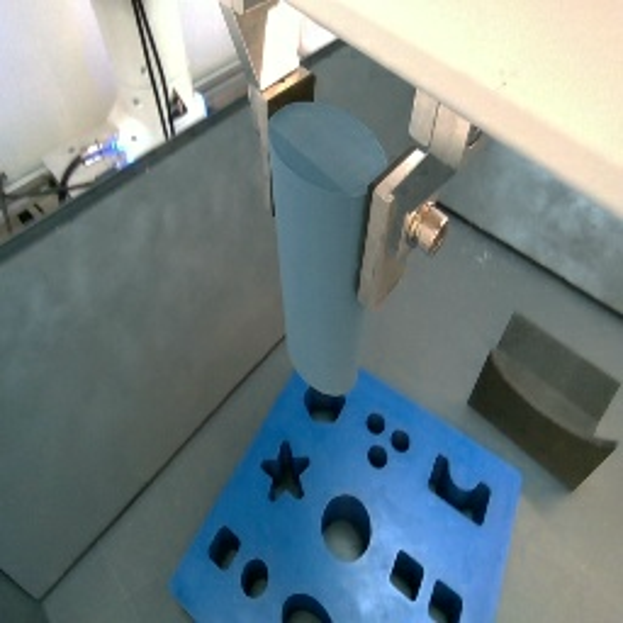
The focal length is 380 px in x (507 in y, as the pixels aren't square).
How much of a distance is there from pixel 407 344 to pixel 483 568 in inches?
8.69

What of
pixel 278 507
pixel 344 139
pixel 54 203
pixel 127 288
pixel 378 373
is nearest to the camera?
pixel 344 139

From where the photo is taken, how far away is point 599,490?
391 millimetres

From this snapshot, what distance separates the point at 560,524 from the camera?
37.5cm

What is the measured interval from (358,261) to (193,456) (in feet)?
1.12

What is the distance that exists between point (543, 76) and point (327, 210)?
0.06 metres

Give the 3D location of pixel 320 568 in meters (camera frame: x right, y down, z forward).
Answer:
(0.013, 0.158, 0.313)

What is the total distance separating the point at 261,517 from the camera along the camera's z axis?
0.34 meters

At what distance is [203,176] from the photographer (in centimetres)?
44.1

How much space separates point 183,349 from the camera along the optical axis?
422 mm

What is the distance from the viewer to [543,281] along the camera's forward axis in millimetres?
542

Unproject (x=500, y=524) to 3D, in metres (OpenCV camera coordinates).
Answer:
(0.170, 0.137, 0.328)

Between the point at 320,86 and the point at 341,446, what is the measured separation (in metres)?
0.37

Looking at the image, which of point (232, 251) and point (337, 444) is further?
point (232, 251)

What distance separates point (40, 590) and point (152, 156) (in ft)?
1.10

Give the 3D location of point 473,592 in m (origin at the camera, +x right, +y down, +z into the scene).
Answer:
(0.136, 0.167, 0.302)

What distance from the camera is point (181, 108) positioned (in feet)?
1.87

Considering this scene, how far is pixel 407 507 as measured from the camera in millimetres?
337

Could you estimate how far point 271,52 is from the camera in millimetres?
125

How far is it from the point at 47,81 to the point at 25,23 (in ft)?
0.25

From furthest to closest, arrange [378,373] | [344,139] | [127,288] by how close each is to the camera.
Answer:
[378,373] → [127,288] → [344,139]

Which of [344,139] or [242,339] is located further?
[242,339]

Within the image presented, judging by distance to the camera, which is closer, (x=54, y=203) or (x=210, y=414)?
(x=210, y=414)
